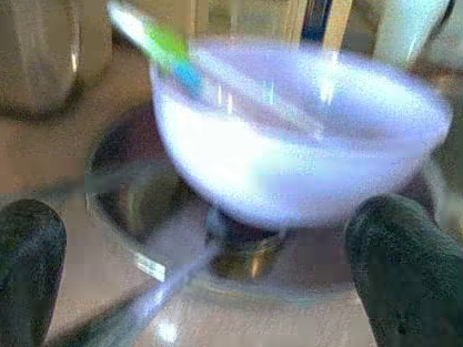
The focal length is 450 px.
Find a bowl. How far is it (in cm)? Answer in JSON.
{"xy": [294, 144], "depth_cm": 16.5}
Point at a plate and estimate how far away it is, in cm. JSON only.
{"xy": [179, 238], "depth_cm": 22.0}
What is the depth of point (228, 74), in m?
0.234
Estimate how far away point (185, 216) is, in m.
0.232
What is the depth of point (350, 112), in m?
0.247
